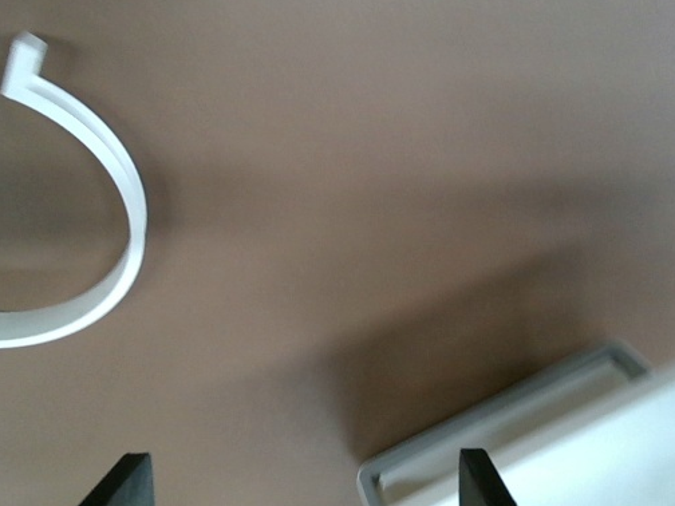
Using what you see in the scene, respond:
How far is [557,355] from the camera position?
48.3cm

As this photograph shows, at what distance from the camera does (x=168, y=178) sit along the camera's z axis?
0.982 feet

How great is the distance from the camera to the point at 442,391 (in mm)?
468

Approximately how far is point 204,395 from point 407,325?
167 millimetres

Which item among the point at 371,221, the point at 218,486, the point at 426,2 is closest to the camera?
the point at 426,2

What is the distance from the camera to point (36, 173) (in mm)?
279

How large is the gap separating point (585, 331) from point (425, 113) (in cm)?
28.4

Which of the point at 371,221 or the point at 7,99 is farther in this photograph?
the point at 371,221

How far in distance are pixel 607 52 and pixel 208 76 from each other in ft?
0.81

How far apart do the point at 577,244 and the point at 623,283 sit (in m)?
0.08

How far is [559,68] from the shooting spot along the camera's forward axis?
0.33m

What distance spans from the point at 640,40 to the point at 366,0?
187 mm

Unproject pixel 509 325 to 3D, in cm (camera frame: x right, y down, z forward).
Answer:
(14.8, 6.3, 44.3)

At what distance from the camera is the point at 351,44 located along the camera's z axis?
28.6 cm

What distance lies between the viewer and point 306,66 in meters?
0.29

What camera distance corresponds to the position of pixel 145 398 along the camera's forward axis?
0.38m

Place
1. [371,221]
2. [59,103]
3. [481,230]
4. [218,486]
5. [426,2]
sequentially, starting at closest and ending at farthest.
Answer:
[59,103] → [426,2] → [371,221] → [481,230] → [218,486]

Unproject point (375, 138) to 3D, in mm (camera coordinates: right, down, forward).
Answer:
(23, -70, 319)

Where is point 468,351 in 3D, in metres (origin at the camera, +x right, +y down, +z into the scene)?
(0.113, 0.086, 0.448)

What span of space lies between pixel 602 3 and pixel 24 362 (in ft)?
1.40

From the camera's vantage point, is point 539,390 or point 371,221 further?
point 539,390

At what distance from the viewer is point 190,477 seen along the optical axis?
44.2cm
